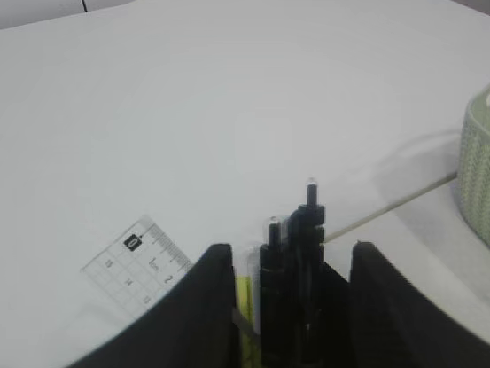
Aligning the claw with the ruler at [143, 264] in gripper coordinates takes 5.4 centimetres left and 2.1 centimetres down.
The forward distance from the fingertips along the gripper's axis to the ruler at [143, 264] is 3.5 centimetres.
